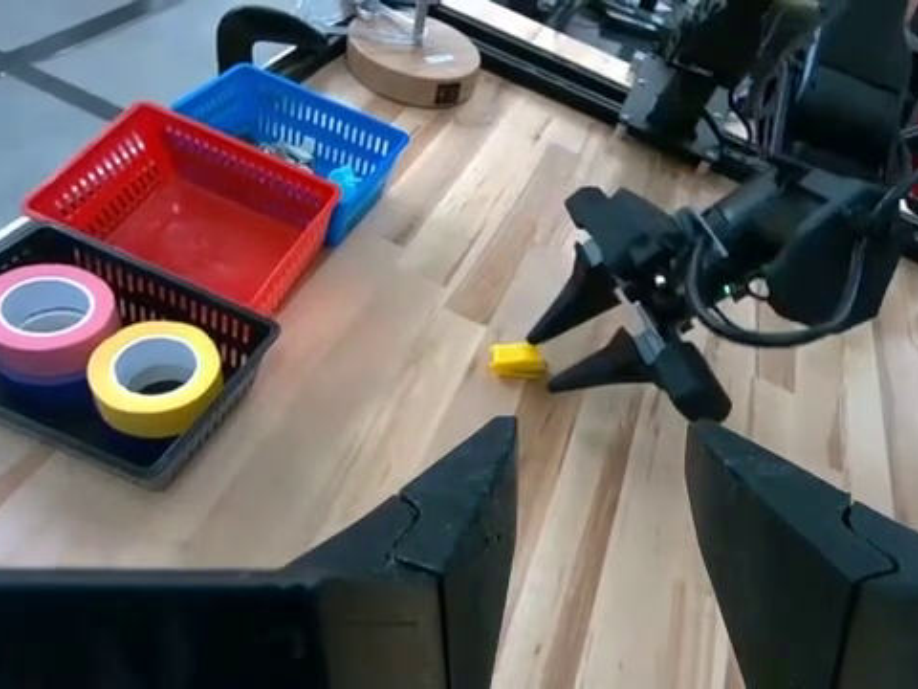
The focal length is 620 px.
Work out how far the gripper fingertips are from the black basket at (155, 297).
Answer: 36.0 cm.
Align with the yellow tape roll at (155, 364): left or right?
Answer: Left.
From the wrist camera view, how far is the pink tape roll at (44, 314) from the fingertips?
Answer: 37.7 cm.
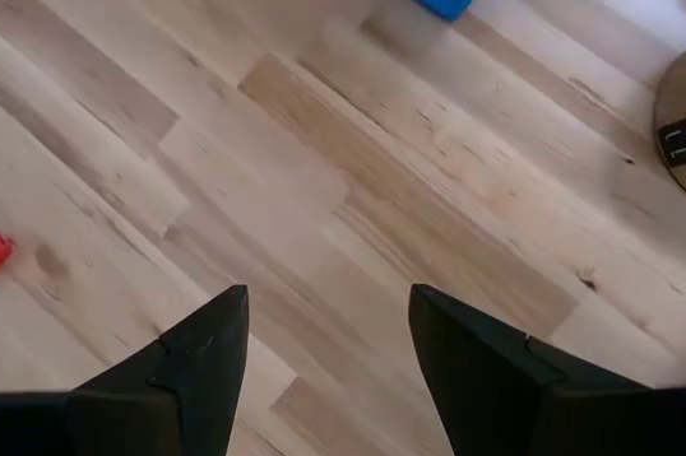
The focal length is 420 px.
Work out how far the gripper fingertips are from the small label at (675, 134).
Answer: 29.1 cm.
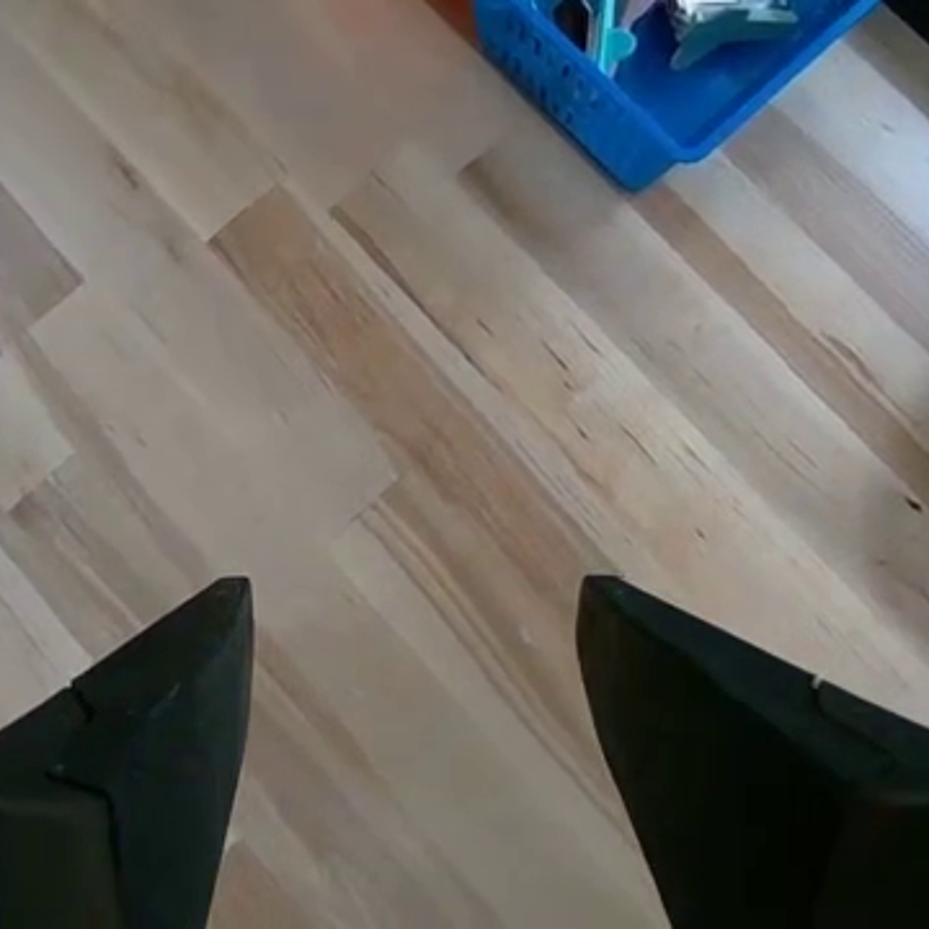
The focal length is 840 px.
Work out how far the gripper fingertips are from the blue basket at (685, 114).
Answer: 29.9 cm.
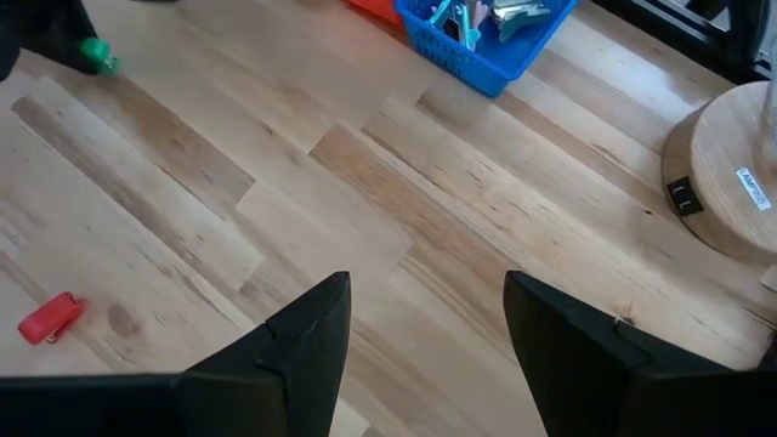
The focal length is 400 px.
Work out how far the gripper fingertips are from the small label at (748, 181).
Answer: 30.8 cm.
